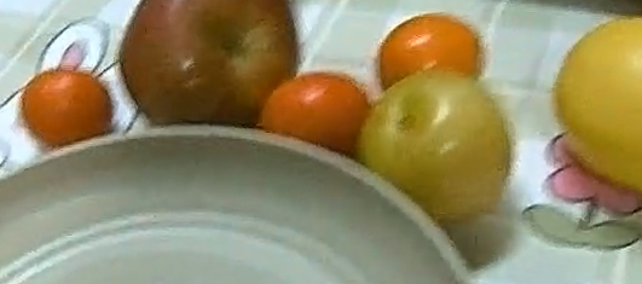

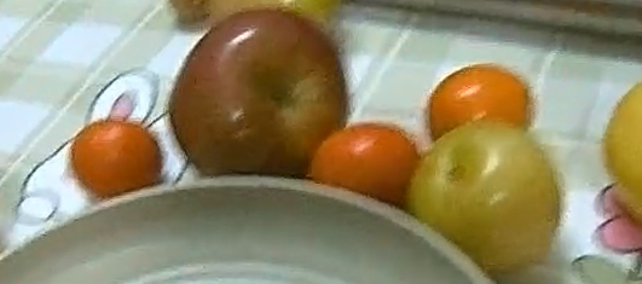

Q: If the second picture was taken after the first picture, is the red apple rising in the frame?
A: no
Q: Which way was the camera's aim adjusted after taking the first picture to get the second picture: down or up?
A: up
